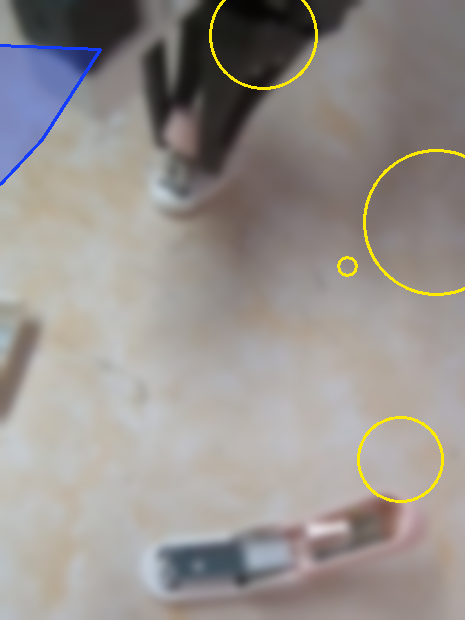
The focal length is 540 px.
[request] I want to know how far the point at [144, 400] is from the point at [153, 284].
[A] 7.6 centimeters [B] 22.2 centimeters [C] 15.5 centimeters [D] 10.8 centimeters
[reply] [A] 7.6 centimeters
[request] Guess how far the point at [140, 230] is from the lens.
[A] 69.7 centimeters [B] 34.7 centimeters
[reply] [B] 34.7 centimeters
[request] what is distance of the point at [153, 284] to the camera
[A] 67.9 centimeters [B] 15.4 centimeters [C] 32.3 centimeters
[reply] [C] 32.3 centimeters
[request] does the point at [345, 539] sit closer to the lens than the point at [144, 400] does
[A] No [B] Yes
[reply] [B] Yes
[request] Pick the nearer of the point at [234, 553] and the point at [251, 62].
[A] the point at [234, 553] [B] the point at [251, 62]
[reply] [A] the point at [234, 553]
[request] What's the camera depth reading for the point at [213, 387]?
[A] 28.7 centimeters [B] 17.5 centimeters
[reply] [A] 28.7 centimeters
